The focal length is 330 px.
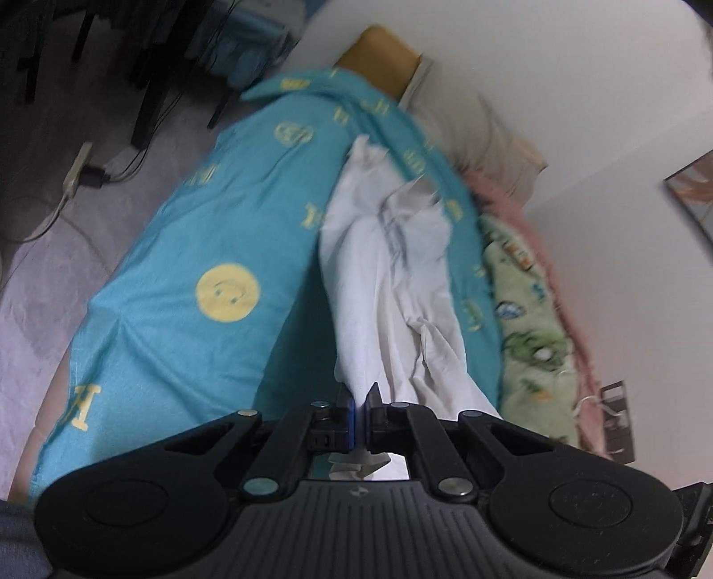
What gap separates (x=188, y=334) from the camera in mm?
314

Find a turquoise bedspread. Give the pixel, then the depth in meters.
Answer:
[214, 232], 0.382 meters

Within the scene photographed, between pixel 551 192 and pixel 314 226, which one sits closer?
pixel 314 226

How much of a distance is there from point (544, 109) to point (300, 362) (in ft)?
4.609

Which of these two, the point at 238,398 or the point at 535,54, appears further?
the point at 535,54

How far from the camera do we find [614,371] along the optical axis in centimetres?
81.2

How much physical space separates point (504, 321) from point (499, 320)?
15 millimetres

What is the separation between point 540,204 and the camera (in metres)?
1.412

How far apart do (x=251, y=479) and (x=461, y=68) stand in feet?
4.746

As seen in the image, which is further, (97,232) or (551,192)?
(551,192)

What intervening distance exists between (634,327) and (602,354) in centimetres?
14.8

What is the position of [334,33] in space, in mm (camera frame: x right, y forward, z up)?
(-103, 985, 1109)

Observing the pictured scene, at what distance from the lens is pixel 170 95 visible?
0.885m

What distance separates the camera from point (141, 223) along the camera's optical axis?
71.6 cm

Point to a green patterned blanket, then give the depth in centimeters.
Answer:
[530,320], 79.2 centimeters

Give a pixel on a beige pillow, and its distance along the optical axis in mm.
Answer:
(481, 133), 1038 mm

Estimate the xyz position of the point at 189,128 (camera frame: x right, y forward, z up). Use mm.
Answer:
(-589, 913, 631)

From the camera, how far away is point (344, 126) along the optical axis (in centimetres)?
69.6

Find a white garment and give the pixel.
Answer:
(392,285)

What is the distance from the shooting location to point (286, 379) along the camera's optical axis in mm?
369

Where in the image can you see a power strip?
[76, 167]

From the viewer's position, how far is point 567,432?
54.3cm
